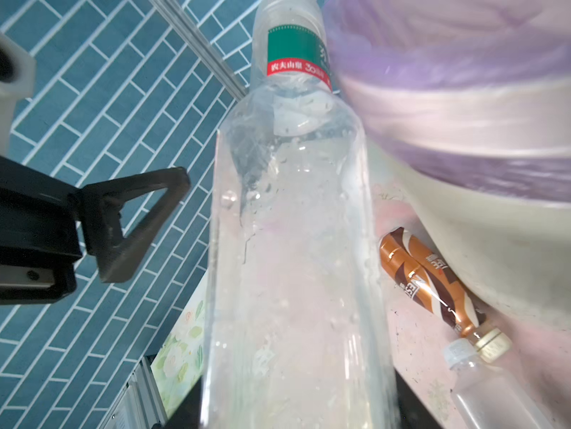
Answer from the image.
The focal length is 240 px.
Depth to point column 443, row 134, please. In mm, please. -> 87
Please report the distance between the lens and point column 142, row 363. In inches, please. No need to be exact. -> 26
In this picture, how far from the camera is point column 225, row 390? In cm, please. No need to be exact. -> 6
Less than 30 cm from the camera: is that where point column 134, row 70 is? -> No.
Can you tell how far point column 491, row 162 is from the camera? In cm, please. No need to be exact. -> 8
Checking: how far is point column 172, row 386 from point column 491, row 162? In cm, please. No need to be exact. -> 68
